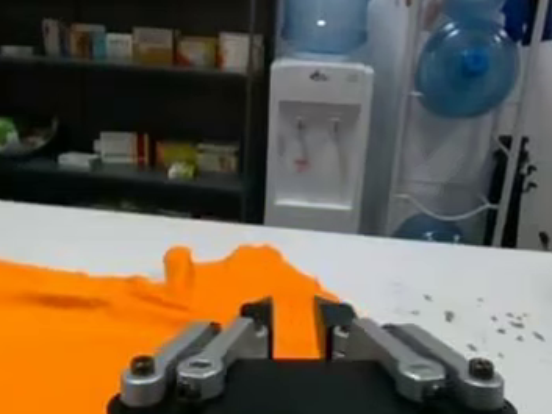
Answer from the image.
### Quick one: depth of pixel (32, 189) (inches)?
80.9

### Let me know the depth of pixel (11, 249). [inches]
20.5

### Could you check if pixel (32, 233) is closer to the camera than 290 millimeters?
No.

